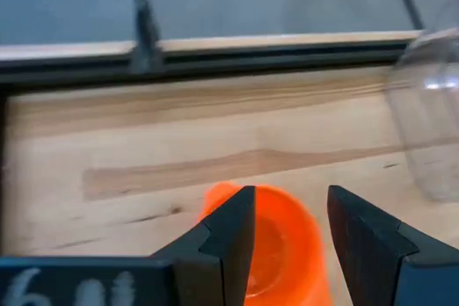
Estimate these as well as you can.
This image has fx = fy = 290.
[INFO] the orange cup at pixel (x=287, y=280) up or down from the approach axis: Down.
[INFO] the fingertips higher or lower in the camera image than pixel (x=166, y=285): Higher.
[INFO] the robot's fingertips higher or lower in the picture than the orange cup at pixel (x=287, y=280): Higher.
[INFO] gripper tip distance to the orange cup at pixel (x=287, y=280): 6 inches.
